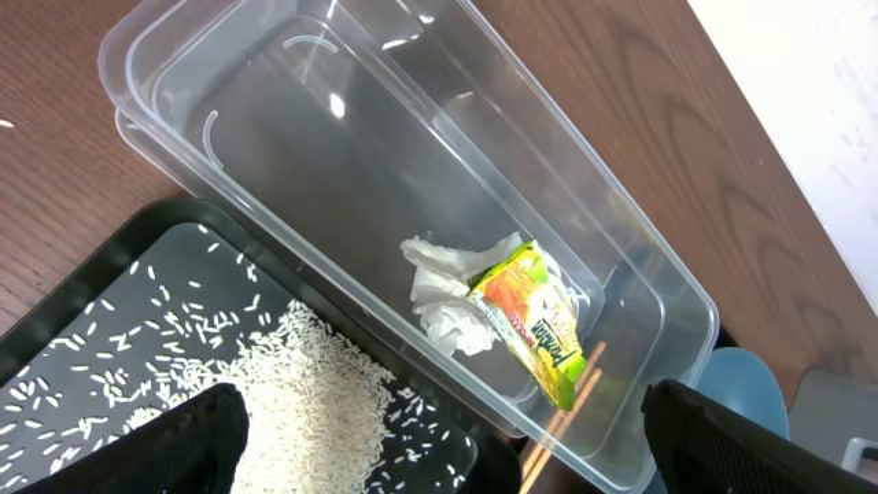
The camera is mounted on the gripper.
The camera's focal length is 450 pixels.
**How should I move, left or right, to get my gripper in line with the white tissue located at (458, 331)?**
right

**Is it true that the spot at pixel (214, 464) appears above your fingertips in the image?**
no

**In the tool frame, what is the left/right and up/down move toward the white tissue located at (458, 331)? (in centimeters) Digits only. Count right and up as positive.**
[1.0, -8.9]

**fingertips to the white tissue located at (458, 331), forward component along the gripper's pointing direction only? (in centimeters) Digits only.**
14.6

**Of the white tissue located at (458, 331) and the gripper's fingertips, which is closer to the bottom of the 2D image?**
the gripper's fingertips

